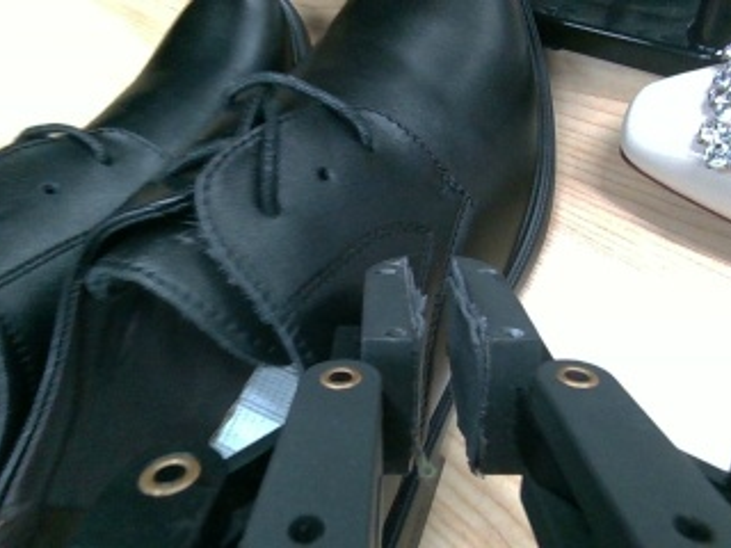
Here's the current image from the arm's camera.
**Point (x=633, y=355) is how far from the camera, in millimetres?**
154 millimetres

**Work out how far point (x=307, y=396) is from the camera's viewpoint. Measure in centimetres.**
7.0 centimetres

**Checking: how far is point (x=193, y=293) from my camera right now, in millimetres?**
88 millimetres

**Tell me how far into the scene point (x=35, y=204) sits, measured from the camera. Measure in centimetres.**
14.4 centimetres

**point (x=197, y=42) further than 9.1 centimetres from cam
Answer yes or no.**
yes

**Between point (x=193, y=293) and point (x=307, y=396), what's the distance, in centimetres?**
3.2 centimetres

